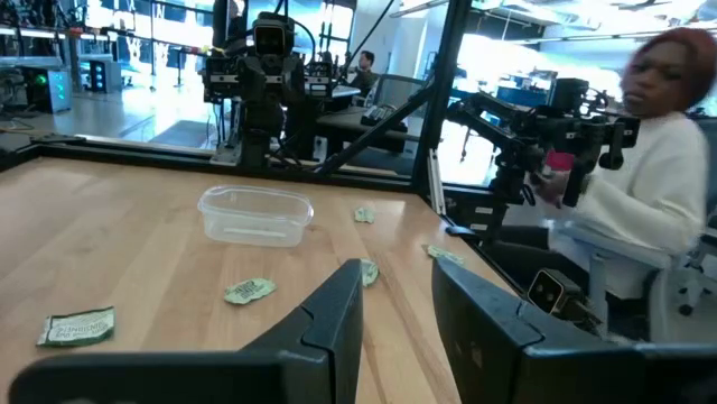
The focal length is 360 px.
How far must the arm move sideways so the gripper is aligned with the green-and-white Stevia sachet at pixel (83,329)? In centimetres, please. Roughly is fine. From here, 24 cm left.
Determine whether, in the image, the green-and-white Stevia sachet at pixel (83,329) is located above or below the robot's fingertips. In the image, the green-and-white Stevia sachet at pixel (83,329) is below the robot's fingertips.
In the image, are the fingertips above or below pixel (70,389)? The fingertips appear above pixel (70,389) in the image.
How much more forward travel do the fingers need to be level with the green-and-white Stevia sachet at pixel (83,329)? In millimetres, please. 143 mm or so.
